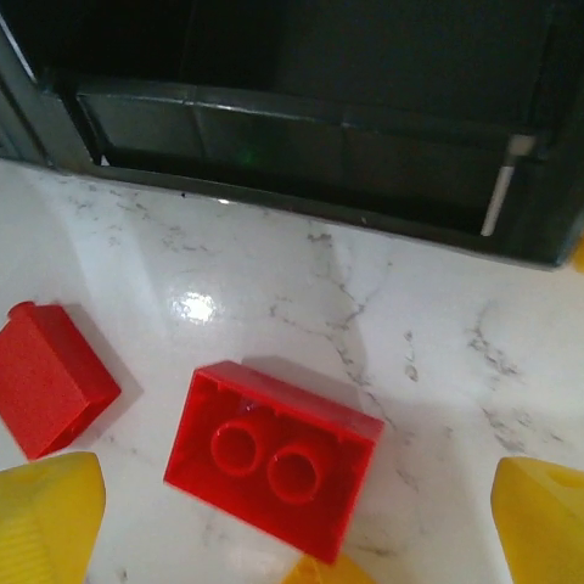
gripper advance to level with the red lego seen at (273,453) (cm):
2.1
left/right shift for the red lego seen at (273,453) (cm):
0.6 left
